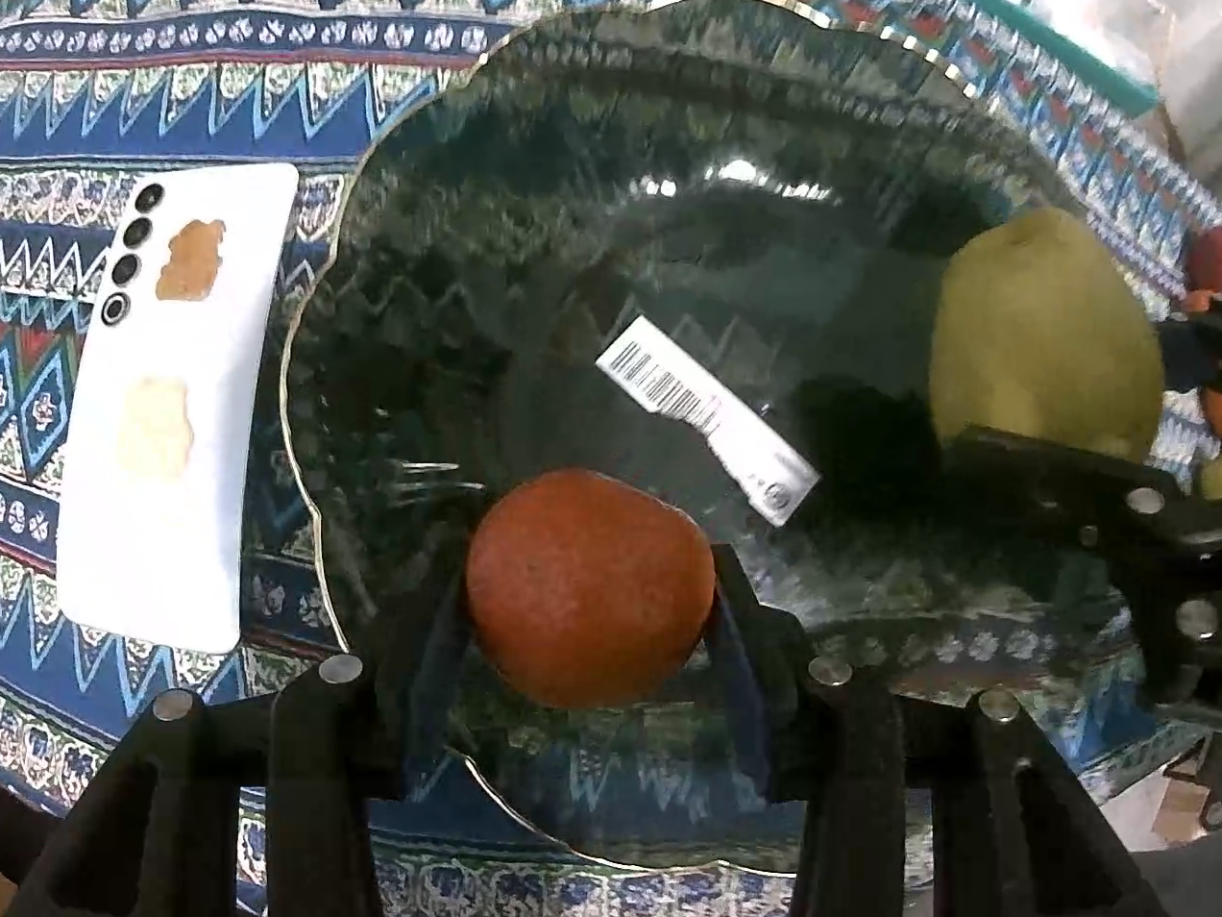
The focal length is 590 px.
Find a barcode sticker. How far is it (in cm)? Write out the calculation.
Location: (703, 418)
Endpoints: (617, 336), (802, 503)
Size in pixels = √((802 − 617)² + (503 − 336)²) = 249 px
Actual size ≈ 7.6 cm
Depth = focal length × actual size / size in pixels = 590 × 7.6 / 249 = 18.0 cm
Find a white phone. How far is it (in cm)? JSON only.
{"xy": [173, 400], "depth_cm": 14.9}
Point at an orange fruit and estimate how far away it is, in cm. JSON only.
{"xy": [587, 587], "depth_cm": 9.1}
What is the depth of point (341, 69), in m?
0.186
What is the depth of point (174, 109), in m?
0.173
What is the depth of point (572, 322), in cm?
17.9
